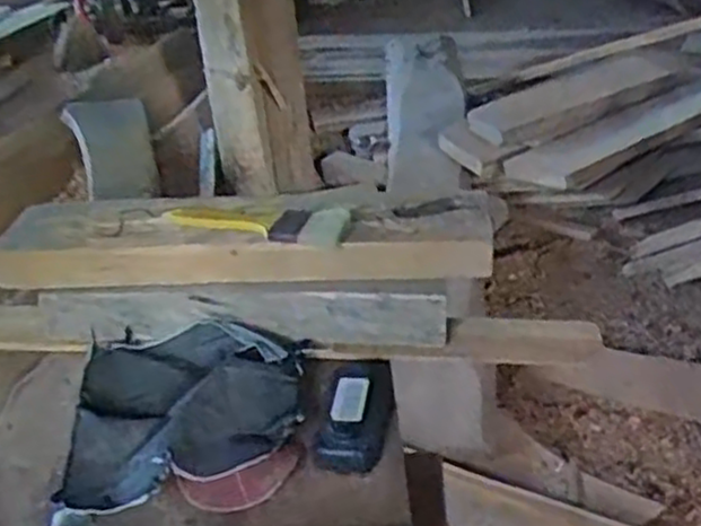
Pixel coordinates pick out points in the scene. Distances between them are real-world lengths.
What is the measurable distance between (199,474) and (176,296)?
196 mm

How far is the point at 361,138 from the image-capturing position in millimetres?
2767

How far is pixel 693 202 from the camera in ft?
6.897

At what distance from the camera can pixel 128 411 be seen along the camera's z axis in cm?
70.8

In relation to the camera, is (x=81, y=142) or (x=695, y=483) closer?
(x=695, y=483)

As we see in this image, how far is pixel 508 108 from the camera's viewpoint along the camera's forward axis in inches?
96.66

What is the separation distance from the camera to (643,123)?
7.533ft

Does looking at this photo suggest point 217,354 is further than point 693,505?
No

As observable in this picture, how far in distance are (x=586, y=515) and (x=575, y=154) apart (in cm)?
110.0

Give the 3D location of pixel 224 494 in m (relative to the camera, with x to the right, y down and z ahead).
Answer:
(-0.092, 0.170, 0.619)

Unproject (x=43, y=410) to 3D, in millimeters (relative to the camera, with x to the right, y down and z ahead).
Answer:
(-260, 125, 724)

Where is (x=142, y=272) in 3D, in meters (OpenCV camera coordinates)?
(-0.187, 0.009, 0.765)

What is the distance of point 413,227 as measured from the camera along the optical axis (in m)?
0.759

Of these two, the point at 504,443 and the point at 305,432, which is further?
the point at 504,443

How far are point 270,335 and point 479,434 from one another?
1000 millimetres

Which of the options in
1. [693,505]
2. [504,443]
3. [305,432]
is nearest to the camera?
[305,432]

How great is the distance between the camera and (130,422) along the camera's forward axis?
0.687 m

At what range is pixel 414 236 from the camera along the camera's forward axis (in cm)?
74.8

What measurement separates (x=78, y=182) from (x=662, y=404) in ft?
5.240

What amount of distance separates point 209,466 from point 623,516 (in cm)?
104.7

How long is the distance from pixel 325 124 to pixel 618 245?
3.464 feet

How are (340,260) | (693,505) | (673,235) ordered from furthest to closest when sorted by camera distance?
(673,235) → (693,505) → (340,260)

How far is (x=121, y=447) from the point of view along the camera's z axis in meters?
0.669
